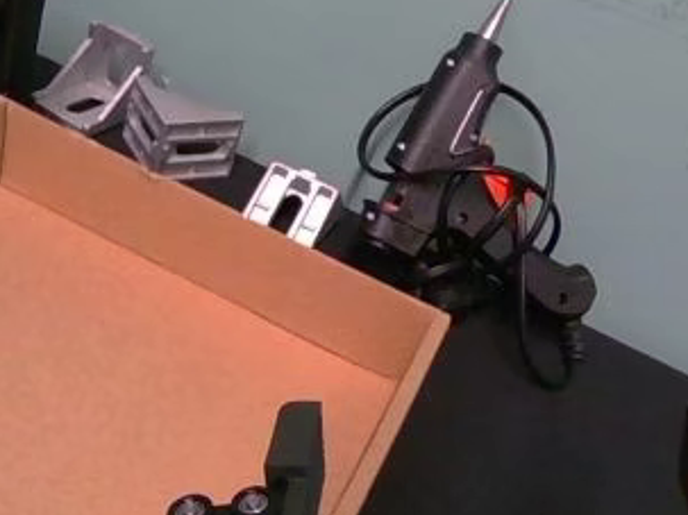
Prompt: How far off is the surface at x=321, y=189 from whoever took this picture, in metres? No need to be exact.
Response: 0.41 metres

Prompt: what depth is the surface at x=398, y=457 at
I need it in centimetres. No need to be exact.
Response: 33 centimetres

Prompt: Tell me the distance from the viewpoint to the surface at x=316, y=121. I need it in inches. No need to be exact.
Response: 18 inches

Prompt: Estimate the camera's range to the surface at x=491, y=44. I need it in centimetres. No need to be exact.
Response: 38 centimetres

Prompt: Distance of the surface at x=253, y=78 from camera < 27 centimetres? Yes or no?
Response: no

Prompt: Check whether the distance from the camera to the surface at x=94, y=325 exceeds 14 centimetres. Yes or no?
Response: yes

